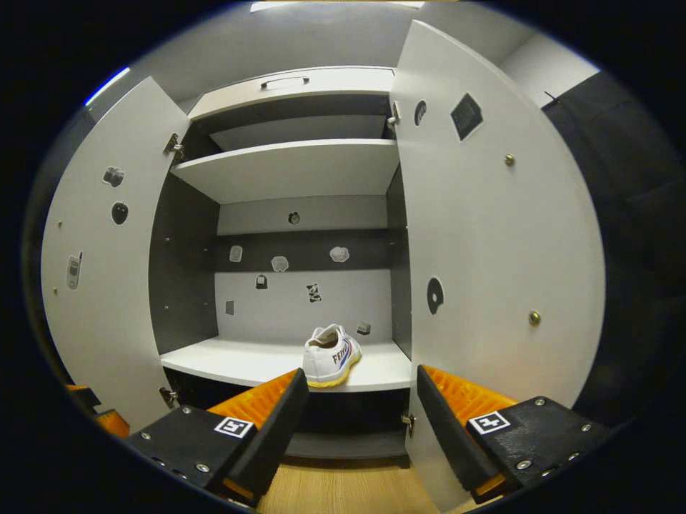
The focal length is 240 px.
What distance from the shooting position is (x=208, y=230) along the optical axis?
0.560 meters

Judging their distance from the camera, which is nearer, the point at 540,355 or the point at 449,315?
the point at 540,355

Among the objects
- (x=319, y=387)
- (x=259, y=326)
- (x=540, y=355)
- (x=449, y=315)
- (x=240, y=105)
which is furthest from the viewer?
(x=259, y=326)

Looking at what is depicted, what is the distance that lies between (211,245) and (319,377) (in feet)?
1.682

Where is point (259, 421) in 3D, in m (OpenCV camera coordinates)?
(-0.043, 0.089, 0.077)

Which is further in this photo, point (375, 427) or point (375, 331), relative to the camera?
point (375, 331)

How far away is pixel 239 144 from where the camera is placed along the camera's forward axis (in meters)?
0.540

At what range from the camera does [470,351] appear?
0.146 m

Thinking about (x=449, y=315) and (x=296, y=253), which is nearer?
(x=449, y=315)

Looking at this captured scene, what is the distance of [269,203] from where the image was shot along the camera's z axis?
633mm

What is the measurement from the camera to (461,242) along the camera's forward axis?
0.169m

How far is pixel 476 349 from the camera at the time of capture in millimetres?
137

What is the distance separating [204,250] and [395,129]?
0.566 metres

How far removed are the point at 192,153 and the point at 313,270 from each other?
1.573 ft

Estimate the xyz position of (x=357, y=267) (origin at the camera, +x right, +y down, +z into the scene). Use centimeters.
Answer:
(3.9, 3.1, 60.4)

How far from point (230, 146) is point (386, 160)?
464 millimetres

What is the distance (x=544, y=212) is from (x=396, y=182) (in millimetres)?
413

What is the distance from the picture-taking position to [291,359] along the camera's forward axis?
1.419 ft

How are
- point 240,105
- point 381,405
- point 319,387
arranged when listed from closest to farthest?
point 319,387, point 240,105, point 381,405

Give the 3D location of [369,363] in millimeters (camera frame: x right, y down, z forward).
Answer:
(50, 240, 404)

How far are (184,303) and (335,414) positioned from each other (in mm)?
475

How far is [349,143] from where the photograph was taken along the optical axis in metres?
0.364

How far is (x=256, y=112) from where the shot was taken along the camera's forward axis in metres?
0.402
